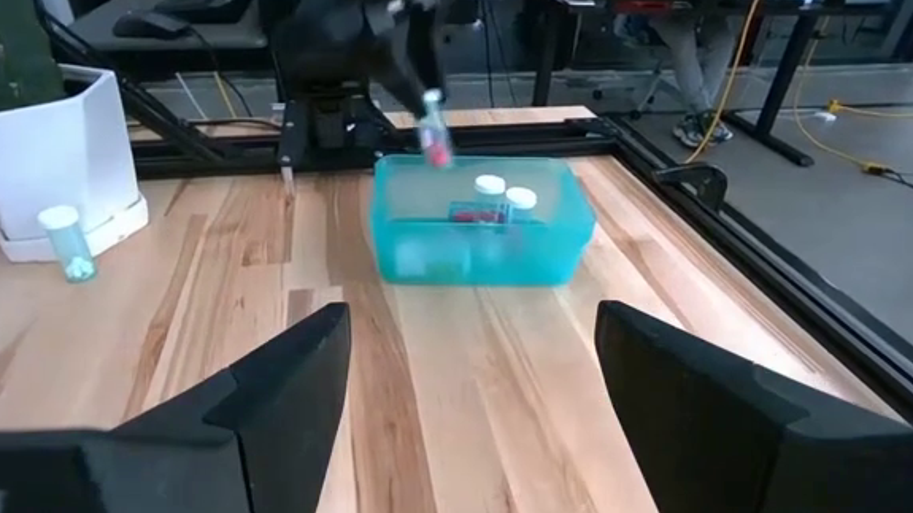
### Does the end effector need a leftward or rightward shift to align with the bottle at pixel (59,218)?
Left, no doubt.

### By how much should the gripper move forward to bring its tips level with the bottle at pixel (59,218)? Roughly is fine.
0.27 m.

### Is the gripper's aim off the teal bin at pixel (458,239) by no more than 0.05 m? Return a boolean.
False

### depth of the teal bin at pixel (458,239)
Roughly is fine.
Close to 0.41 m.

